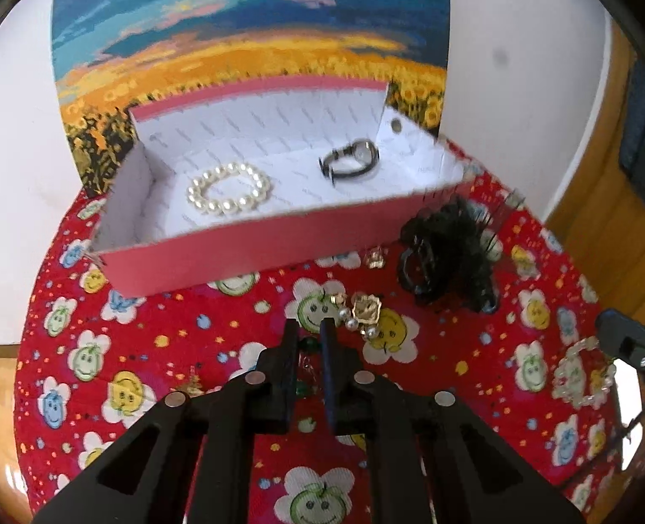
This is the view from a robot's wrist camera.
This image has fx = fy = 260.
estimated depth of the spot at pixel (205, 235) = 4.9 inches
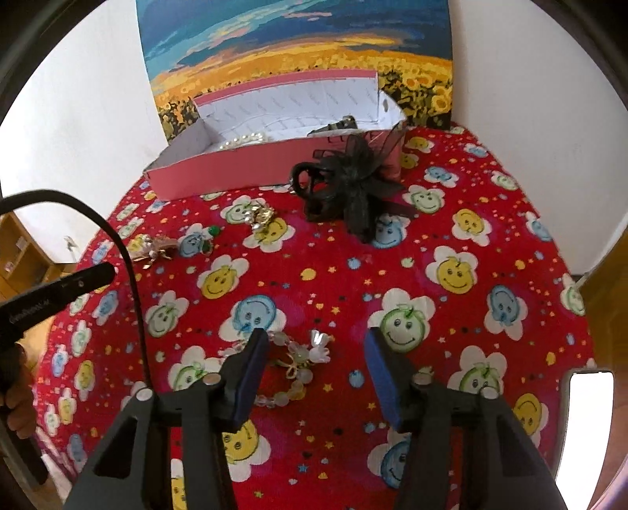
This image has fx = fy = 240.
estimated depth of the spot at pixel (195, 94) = 11.2 inches
